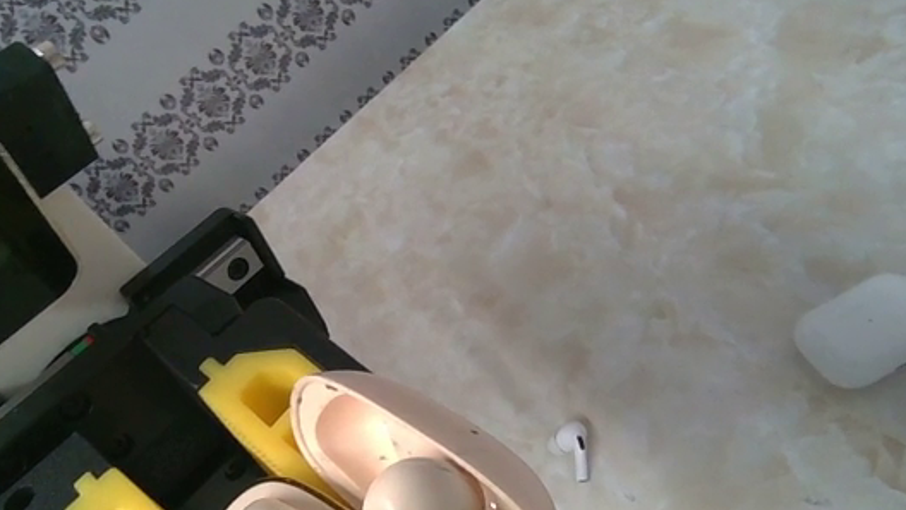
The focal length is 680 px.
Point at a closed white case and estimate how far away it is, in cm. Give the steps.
Pixel: (872, 328)
Edges: (849, 290), (894, 371)
Span in the image = √((894 - 849)² + (371 - 290)²) = 93 px
Real span ≈ 4.3 cm
Depth = focal length × real span / span in the image = 680 × 4.3 / 93 = 31.4 cm
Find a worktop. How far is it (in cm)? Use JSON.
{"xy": [728, 122], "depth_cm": 43.2}
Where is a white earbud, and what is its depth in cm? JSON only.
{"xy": [573, 443], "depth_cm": 36.7}
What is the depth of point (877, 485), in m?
0.30
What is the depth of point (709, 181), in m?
0.42
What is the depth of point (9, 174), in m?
0.10
